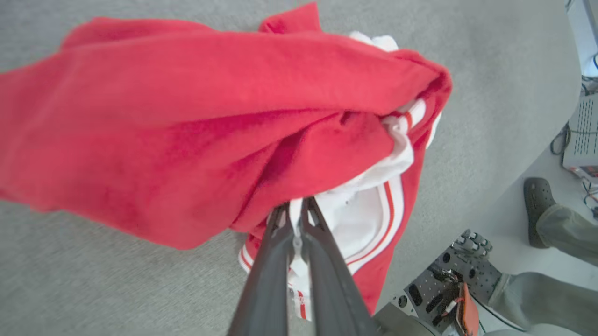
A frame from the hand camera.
(1) In the actual world, the spot at (544, 15) is how far from the perforated metal plate located at (423, 287) in cm?
Solution: 53.8
(2) what depth is the perforated metal plate located at (423, 287) at
Answer in cm.
Solution: 49.3
(3) Compared to the spot at (425, 188), how much farther from the lens is the spot at (533, 11) in cm?
Solution: 7.0
(4) Quick one: depth of the spot at (281, 24) in cm?
Solution: 16.6
(5) Estimate the camera's range to the spot at (451, 323). Answer in cm.
Solution: 49.9
(6) Camera-to-spot at (544, 15) range in cm?
Solution: 31.8
(7) So how far away from us is the spot at (447, 139) in this picture in cm?
Solution: 24.1
